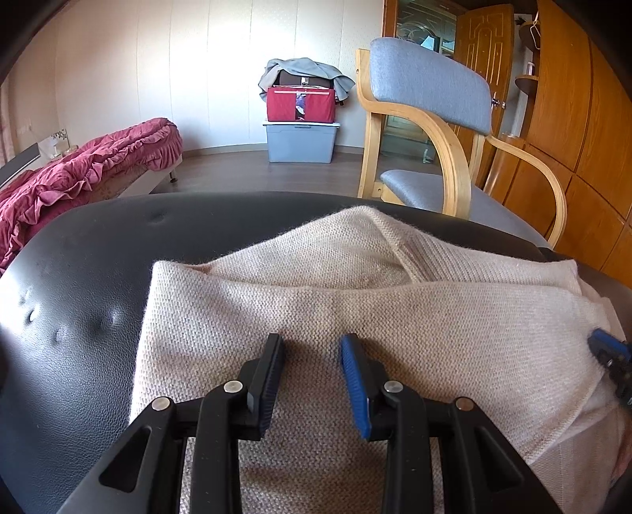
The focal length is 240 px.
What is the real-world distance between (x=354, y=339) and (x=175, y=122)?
256.0cm

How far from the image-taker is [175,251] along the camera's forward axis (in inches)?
7.31

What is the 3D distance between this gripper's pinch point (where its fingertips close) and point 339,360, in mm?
26

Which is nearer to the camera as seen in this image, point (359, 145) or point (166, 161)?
point (166, 161)

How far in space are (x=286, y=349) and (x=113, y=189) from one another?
1200 millimetres

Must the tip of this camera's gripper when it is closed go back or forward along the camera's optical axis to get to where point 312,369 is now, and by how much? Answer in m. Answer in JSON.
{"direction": "back", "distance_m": 0.024}

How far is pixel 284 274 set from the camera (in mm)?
144

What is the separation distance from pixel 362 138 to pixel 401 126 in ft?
2.63

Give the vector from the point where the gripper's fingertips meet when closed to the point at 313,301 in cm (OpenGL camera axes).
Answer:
(0.2, 2.1, 0.3)

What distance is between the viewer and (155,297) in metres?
0.11

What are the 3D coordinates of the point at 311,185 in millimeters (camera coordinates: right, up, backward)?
(8, 606, -1547)

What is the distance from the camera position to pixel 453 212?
0.937ft

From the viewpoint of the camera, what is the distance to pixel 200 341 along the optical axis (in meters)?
0.10

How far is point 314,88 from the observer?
4.370 ft

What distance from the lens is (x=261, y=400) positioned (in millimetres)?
70

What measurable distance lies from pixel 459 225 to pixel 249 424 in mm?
285

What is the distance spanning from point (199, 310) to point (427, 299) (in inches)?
4.91

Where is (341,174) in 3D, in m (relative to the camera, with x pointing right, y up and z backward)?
(0.228, 0.760, -1.701)

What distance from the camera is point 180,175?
165.3 centimetres

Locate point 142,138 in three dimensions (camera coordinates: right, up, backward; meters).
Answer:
(-0.942, 0.768, -0.950)

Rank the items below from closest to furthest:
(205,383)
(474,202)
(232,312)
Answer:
(205,383) → (232,312) → (474,202)

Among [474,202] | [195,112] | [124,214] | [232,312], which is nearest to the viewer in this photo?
[232,312]

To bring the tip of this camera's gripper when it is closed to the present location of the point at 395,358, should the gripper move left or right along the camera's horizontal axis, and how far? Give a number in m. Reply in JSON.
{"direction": "right", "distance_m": 0.042}

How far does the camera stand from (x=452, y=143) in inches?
10.42

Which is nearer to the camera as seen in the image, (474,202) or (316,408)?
(316,408)

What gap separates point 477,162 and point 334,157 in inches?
61.16

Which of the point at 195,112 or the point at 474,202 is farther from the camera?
the point at 195,112
